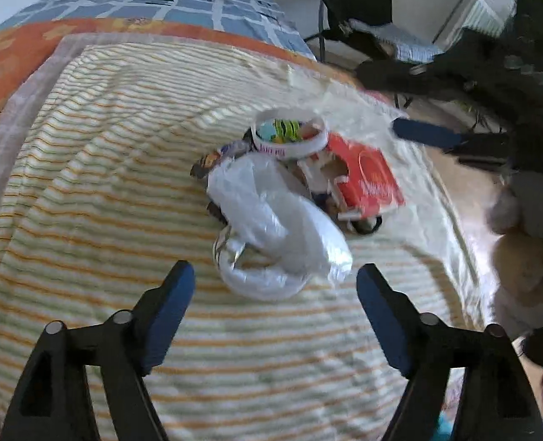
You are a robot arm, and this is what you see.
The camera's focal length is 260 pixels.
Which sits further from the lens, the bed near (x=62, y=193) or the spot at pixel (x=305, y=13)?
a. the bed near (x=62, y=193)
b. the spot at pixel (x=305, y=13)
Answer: b
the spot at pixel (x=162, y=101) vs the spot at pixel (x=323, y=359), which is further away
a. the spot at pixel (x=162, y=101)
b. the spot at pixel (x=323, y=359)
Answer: a
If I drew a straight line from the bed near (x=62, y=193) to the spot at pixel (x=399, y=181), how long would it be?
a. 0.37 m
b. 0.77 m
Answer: a
